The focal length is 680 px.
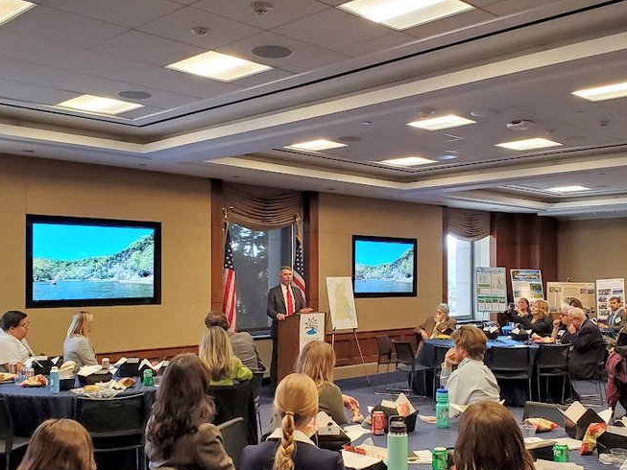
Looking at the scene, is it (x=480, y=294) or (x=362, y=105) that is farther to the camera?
(x=480, y=294)

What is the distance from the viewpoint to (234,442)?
12.7 feet

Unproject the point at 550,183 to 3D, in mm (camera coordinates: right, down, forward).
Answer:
(4063, -880, 11510)

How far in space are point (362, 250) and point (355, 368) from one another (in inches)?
81.6

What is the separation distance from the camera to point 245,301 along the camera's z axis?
441 inches

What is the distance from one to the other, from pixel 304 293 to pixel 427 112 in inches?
199

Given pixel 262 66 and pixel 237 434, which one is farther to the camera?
pixel 262 66

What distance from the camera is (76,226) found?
28.0 feet

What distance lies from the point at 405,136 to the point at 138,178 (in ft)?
12.1

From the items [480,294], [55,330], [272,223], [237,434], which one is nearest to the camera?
[237,434]

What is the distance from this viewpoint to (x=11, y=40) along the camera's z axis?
481 cm

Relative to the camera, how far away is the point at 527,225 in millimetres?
15621

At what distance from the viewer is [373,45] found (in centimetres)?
482

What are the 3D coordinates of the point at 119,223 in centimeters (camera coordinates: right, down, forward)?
(-250, -15, 895)

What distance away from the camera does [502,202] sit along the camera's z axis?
13357 mm

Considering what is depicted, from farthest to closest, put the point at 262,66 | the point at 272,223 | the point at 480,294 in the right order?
1. the point at 480,294
2. the point at 272,223
3. the point at 262,66

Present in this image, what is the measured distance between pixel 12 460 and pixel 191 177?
501 cm

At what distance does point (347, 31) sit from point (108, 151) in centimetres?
410

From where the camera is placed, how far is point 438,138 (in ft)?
25.8

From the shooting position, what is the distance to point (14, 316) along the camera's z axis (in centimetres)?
628

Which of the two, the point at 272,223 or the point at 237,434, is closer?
the point at 237,434

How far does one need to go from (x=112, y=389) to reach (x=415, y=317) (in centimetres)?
835

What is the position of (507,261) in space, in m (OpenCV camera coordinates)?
(4.38, 0.60, 15.16)
